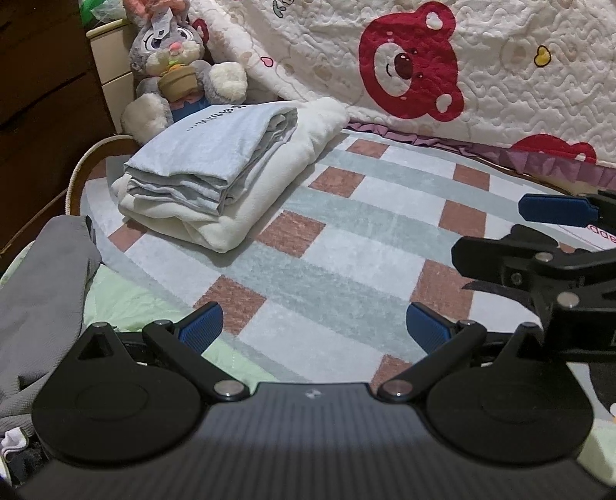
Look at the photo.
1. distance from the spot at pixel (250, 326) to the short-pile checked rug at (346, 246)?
That's roughly 152 mm.
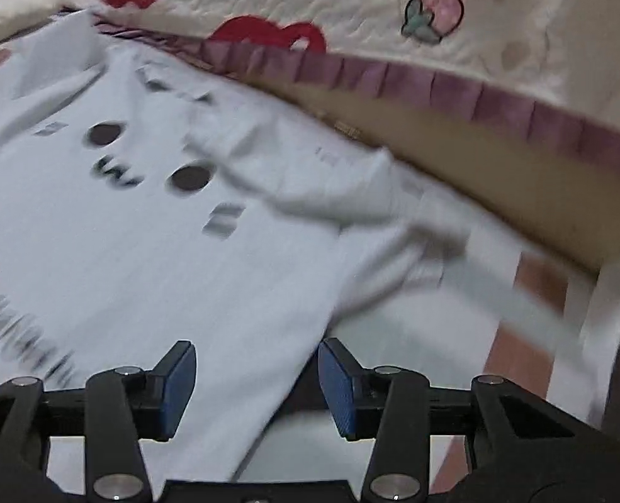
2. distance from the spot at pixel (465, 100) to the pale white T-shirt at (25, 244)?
That's roughly 469 mm.
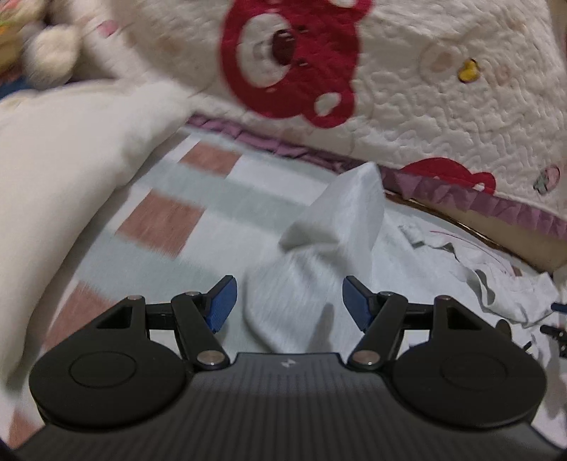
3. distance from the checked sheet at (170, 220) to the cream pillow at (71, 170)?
That's roughly 111 mm.
